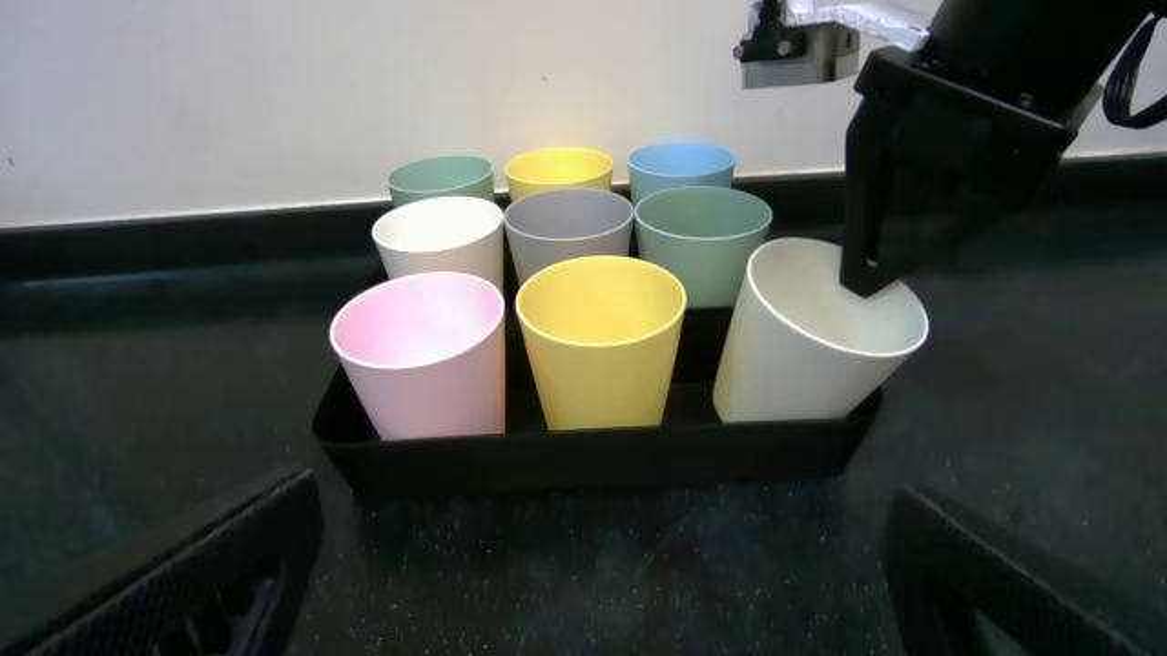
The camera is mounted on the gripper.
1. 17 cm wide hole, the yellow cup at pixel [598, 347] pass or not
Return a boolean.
true
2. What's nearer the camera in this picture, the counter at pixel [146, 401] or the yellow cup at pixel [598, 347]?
the yellow cup
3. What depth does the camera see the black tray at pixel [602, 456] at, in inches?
approx. 11.2 in
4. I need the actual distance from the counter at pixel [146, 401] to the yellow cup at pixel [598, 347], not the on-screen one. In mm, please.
approx. 314 mm
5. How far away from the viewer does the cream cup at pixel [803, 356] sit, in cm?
approx. 24.5 cm
